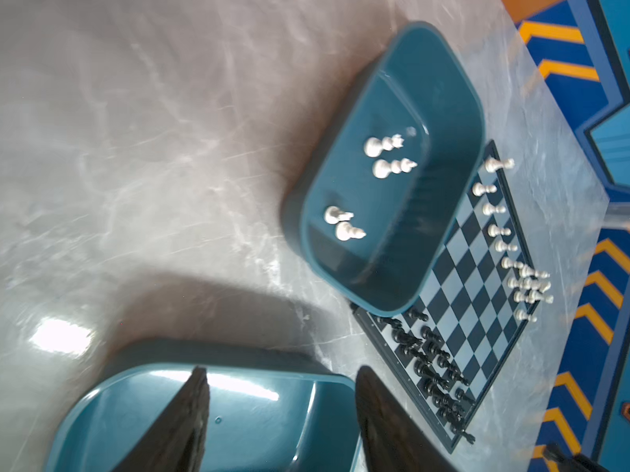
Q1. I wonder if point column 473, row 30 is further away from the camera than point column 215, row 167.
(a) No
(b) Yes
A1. b

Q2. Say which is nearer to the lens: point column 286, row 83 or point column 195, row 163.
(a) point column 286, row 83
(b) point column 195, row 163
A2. b

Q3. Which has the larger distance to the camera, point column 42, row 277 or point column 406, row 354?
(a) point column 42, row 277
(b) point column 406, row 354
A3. b

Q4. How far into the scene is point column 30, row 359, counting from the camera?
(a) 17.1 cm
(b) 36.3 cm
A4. a

